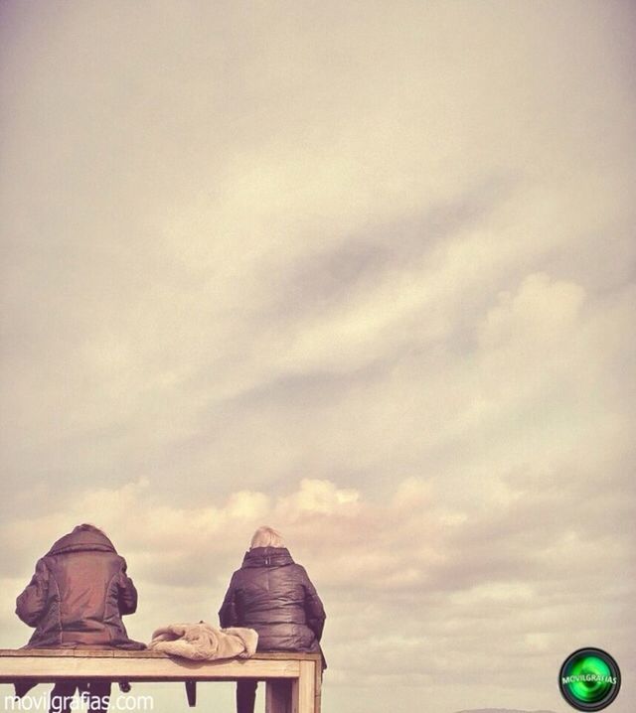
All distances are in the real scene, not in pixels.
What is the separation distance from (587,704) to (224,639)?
2600mm

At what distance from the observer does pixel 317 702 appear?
773 cm

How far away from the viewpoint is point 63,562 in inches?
317

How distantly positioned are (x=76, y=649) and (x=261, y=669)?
1.40m

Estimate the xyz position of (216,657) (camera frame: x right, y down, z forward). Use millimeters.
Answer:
(-741, 2193, 7473)

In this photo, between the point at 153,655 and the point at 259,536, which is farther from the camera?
the point at 259,536

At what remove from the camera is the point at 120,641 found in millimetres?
7953

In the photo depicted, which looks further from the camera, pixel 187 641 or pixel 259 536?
pixel 259 536

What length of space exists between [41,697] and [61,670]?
73 centimetres

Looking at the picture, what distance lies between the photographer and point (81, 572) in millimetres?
8023

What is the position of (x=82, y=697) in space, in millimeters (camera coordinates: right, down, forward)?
(-1786, 2594, 7809)

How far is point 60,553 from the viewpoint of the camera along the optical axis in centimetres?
811

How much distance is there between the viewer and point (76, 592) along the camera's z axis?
7945 millimetres

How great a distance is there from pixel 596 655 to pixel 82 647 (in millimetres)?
3647

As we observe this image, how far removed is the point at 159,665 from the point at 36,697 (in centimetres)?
110

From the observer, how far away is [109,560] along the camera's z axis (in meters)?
8.16

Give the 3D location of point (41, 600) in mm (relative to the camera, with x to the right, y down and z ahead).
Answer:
(-2153, 1898, 7996)

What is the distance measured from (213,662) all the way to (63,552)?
1.53 metres

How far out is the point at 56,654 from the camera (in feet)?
23.7

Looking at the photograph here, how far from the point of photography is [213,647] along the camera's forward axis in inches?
292
